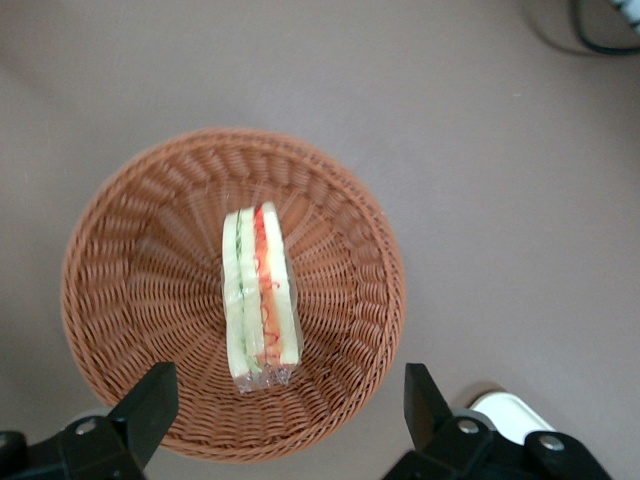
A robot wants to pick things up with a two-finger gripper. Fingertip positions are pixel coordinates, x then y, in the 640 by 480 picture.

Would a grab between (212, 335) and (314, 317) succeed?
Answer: Yes

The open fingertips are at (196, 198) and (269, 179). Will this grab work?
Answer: No

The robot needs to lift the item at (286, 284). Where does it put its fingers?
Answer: [[218, 327], [303, 300]]

